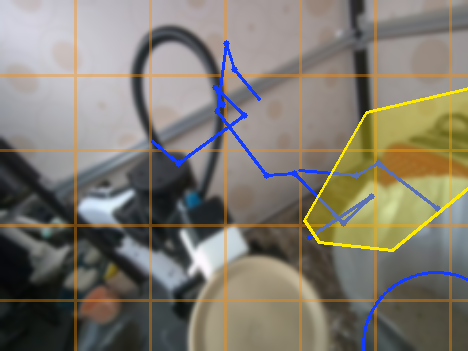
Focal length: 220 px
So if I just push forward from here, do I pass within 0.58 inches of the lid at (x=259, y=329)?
No
